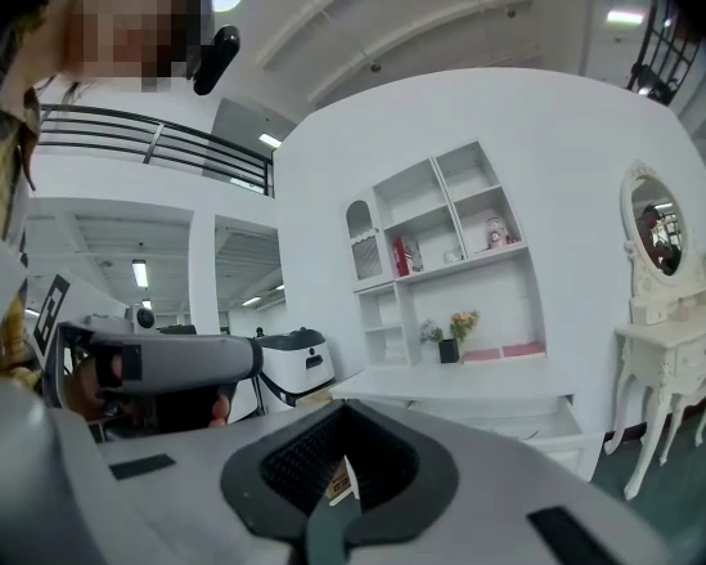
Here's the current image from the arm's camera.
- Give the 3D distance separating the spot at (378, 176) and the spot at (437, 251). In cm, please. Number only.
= 73.4
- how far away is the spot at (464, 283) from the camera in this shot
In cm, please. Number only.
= 104.2
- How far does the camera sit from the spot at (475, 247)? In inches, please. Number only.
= 39.9
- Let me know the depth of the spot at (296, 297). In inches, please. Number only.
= 74.9
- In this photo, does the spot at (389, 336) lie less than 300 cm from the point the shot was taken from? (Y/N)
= Y
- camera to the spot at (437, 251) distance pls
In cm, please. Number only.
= 114.4
